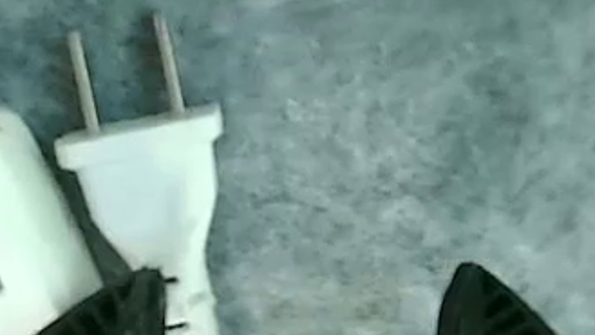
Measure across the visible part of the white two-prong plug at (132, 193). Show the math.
True span: about 1.9 cm
Edge pixels: (83, 193), (215, 194)
Span in pixels = sqrt((215 - 83)^2 + (194 - 193)^2) = 132 px
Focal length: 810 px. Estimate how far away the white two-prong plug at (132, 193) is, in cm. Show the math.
Depth = focal length * true span / span in pixels = 810 * 1.9 / 132 = 11.7 cm
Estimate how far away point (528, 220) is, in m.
0.13
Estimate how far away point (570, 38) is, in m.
0.12
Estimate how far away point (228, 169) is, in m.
0.13
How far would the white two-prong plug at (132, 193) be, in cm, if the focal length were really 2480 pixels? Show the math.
Depth = focal length * true span / span in pixels = 2480 * 1.9 / 132 = 35.7 cm
